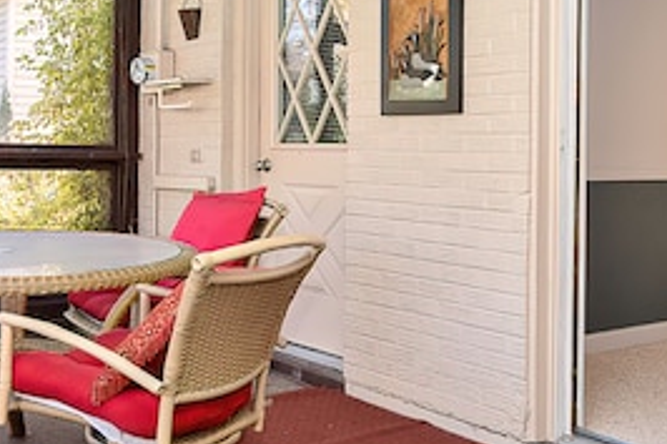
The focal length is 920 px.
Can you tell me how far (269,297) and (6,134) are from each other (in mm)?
3418

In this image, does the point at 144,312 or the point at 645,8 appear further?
the point at 645,8

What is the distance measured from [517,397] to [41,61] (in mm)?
3342

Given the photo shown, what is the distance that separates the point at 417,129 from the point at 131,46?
7.89 ft

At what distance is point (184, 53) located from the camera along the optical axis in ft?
16.8

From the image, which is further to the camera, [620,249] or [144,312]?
[620,249]

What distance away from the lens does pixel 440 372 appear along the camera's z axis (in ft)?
12.0

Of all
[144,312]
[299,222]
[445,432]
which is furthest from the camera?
[299,222]

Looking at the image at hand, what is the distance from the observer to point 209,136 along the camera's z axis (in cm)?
492

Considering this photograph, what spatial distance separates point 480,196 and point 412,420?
3.11 ft

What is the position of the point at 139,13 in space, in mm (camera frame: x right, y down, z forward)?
(-1186, -1270, 5436)

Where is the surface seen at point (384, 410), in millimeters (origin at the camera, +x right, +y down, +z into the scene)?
(198, 768, 3871)

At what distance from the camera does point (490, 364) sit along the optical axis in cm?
345

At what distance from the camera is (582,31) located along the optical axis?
3.30 metres

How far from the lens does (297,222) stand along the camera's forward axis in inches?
182

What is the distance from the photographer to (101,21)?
538 cm

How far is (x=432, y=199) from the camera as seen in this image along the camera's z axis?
3663 millimetres

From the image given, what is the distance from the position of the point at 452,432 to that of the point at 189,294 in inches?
73.7

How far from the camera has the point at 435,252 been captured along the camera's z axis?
366 centimetres

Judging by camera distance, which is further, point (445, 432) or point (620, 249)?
point (620, 249)

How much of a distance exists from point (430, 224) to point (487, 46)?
72cm

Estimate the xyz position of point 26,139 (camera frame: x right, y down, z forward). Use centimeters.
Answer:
(-179, -48, 515)

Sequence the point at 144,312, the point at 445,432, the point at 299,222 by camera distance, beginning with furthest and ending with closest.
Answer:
the point at 299,222, the point at 445,432, the point at 144,312
